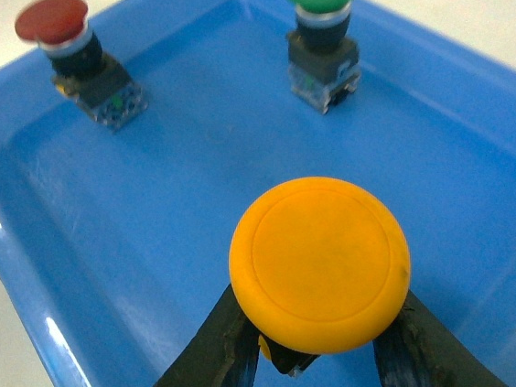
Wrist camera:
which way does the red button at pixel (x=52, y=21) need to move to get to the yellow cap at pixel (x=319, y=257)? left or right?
right
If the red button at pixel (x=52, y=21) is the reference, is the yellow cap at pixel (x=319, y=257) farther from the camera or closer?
closer
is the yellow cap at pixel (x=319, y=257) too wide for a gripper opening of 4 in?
no
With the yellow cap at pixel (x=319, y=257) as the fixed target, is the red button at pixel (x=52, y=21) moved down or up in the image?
down
